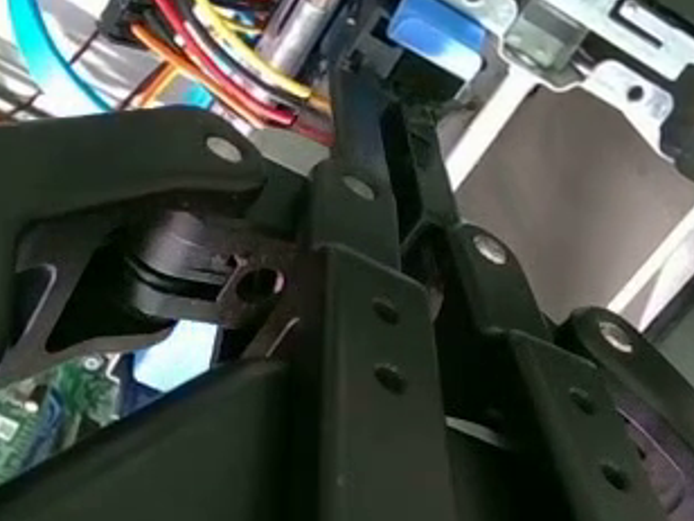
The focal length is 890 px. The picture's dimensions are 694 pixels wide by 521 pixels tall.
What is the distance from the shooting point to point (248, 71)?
0.171m

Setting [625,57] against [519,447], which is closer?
[519,447]

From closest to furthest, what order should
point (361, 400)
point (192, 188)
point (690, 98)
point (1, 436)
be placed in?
point (361, 400), point (192, 188), point (690, 98), point (1, 436)

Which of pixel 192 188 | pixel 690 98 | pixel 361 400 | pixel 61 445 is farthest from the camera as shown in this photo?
pixel 61 445

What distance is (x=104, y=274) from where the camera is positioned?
0.363 ft

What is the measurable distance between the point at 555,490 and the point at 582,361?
24mm

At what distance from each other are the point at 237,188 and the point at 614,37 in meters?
0.074

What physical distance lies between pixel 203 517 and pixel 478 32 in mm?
111

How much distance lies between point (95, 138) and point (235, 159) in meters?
0.020

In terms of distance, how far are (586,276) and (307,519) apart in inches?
6.08

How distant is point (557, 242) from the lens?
25.1cm

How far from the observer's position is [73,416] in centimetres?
35.5

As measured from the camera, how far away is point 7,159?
0.091 meters

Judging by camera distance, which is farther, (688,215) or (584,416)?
(688,215)

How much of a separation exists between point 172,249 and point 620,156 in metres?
0.156

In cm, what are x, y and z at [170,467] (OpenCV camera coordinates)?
(-1.4, 1.7, 7.2)

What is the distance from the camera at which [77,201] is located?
0.299ft

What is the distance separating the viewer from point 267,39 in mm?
187

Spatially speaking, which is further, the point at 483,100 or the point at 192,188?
the point at 483,100

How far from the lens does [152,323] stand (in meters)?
0.118

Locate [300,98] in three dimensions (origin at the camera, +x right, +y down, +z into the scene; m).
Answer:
(-0.009, -0.031, 0.170)

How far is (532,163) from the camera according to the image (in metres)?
0.286

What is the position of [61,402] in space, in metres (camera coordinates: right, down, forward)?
(-0.117, 0.058, 0.364)
